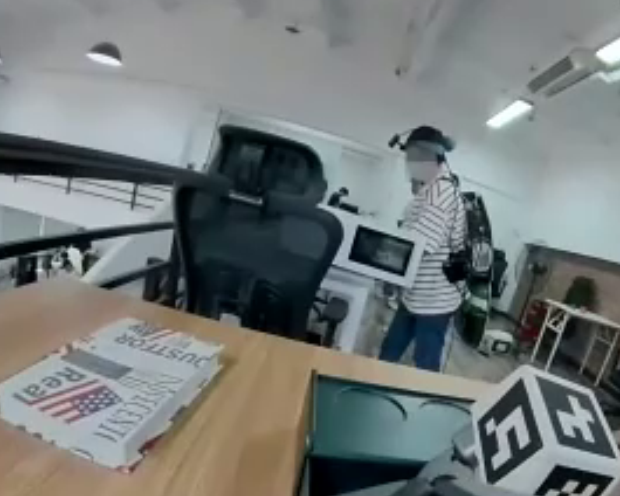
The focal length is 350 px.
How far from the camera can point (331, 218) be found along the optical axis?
3.138ft

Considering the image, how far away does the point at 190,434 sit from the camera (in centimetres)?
36.1

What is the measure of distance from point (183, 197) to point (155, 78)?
5.898 m

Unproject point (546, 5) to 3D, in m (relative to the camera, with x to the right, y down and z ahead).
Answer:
(1.963, -2.378, 2.548)

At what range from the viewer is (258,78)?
19.052 feet

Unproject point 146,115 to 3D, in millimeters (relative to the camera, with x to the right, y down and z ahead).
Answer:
(-2747, -2191, 5933)

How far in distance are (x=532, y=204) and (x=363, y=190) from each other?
2889 millimetres

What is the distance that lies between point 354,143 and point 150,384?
5.670m

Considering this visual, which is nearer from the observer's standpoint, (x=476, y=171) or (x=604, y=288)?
(x=604, y=288)

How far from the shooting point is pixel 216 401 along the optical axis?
1.426 feet

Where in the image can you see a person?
(429, 270)

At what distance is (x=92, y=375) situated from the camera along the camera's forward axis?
37.6 cm

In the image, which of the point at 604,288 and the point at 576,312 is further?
the point at 604,288

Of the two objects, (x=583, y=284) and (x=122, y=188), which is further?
(x=122, y=188)

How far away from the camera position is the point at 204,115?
6.039 m

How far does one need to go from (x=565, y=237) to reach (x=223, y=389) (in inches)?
205.30

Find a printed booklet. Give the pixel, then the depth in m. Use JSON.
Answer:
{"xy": [113, 384], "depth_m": 0.368}

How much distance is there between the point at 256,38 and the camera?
5.666 meters

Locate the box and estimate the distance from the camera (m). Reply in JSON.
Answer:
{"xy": [384, 436], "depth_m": 0.309}

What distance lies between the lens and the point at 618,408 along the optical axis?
2.086 meters
